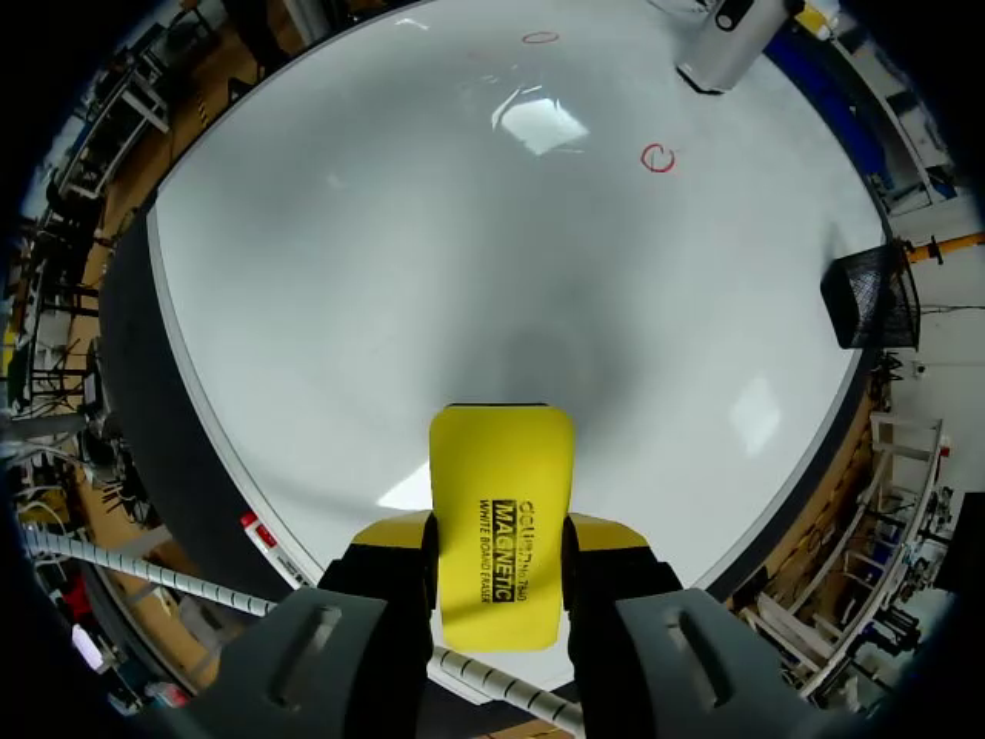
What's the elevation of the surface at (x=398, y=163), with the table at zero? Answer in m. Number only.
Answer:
0.000
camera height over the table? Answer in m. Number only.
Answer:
0.162
